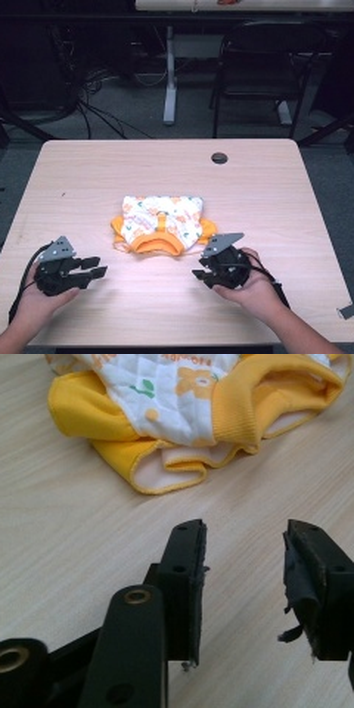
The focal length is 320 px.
Q: Can you tell me whether the garment at (201,405) or the spot at pixel (314,428) is closer to the camera? Tell me briefly.
A: Closer: the garment at (201,405)
Q: Estimate how far from the lens the spot at pixel (86,568) is. Tell me briefly.
A: 15.3cm or so.
Q: 5cm: is the spot at pixel (188,578) farther than that from the camera? (Y/N)
A: Y
Q: What's the 3D distance the spot at pixel (188,578) to the garment at (201,405)? Tell me briefly.
A: Close to 12.1cm.
Q: What depth would a depth sensor at the camera report for the spot at pixel (56,584)? Tell me briefly.
A: Somewhere near 14.8cm.
Q: distance from camera to the spot at pixel (168,443)? Tell me briefly.
A: Somewhere near 17.4cm.
